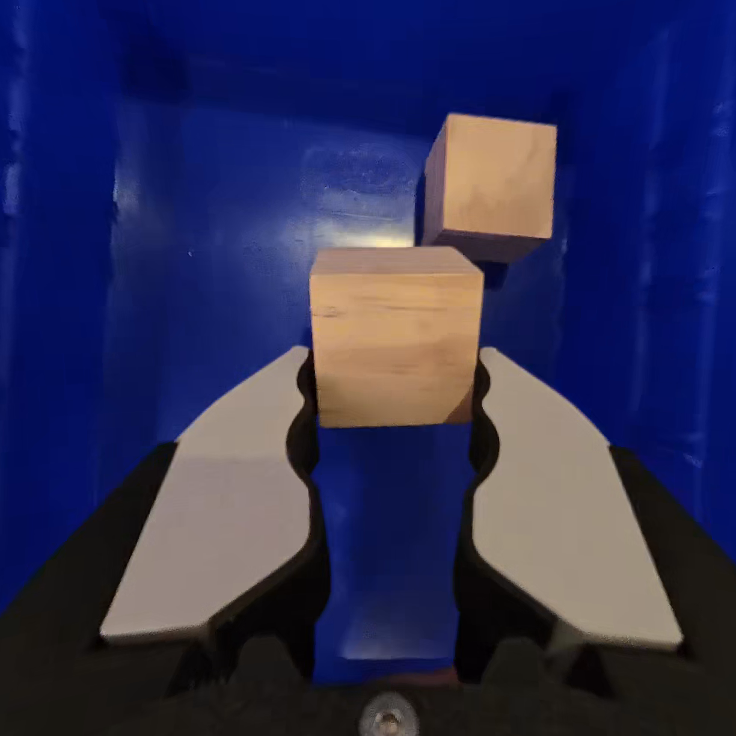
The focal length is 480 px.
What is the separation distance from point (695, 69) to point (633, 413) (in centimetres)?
10.8

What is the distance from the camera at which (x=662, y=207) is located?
15.5 cm

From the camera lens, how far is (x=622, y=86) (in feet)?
0.58

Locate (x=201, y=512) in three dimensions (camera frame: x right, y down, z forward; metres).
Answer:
(-0.026, 0.023, 0.078)

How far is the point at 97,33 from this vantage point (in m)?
0.18

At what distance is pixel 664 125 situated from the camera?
6.18 inches

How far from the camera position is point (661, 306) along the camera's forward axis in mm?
151

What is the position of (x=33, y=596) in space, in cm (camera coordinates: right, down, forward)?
(-4.4, 3.1, 6.7)

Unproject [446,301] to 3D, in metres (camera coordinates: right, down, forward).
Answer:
(0.018, -0.015, 0.109)

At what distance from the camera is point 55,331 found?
0.16 m

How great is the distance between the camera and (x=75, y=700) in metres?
0.06

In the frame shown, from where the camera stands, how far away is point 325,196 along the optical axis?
0.656 feet

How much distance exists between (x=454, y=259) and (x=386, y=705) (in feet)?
0.32

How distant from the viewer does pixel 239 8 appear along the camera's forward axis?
0.564 feet
